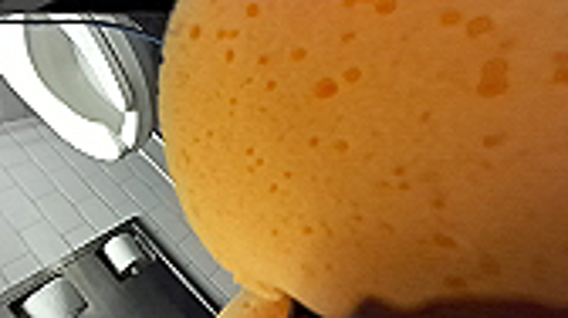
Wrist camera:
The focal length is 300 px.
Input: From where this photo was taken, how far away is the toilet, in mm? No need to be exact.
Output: 781 mm
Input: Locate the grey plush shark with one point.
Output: not found
